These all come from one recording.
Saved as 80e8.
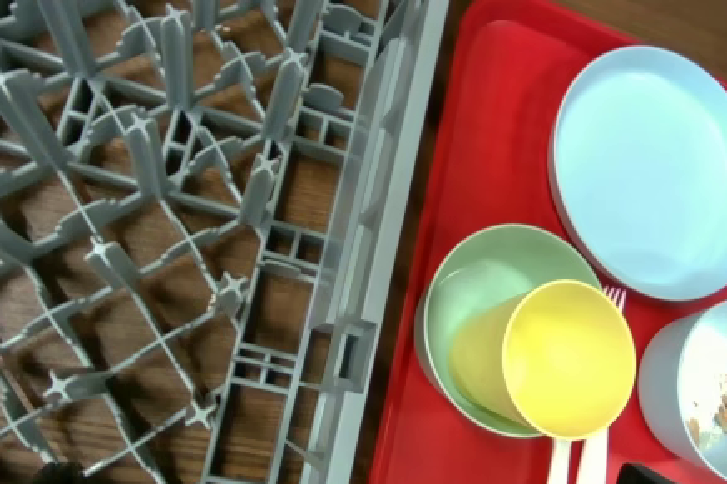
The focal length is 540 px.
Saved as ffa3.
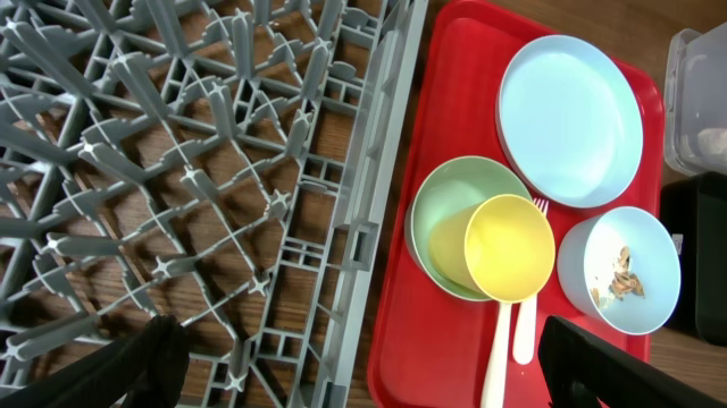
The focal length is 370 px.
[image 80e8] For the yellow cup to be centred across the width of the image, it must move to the left.
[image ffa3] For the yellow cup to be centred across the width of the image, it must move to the left.
